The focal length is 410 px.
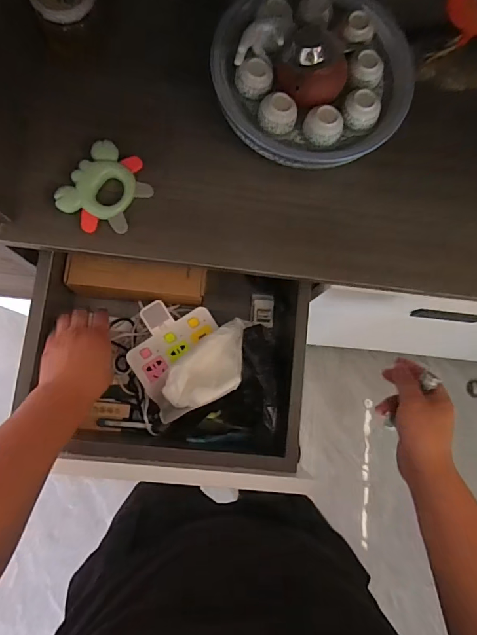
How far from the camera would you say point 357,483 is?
4.511ft

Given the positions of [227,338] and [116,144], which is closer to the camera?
[116,144]

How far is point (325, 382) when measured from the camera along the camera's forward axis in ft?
4.98

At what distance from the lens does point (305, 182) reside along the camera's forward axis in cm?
50.3

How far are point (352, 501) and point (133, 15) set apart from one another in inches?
55.77

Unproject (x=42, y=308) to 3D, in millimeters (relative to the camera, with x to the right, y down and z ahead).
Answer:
(-256, -12, 533)

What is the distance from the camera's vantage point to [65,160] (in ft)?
1.61

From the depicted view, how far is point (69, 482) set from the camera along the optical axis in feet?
4.45

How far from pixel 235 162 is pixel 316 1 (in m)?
0.23

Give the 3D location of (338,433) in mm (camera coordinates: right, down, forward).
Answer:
(360, 419, 1472)

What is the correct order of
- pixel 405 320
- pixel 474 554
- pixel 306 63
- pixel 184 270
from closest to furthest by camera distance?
pixel 474 554 → pixel 306 63 → pixel 184 270 → pixel 405 320

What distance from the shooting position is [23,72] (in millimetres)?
473

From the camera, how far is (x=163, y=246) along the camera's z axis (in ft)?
1.69

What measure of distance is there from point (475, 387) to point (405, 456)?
1.27 meters

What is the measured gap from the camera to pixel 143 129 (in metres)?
0.50

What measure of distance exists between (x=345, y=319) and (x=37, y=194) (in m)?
1.21

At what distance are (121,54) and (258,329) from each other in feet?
1.25

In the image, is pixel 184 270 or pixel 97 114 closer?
pixel 97 114

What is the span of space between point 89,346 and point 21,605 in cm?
126.2

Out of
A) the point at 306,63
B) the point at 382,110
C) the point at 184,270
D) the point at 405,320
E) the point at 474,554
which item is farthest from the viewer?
the point at 405,320

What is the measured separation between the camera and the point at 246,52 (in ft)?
1.54

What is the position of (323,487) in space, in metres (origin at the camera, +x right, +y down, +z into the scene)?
(0.296, 0.593, 1.422)

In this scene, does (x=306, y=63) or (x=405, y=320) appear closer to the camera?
(x=306, y=63)
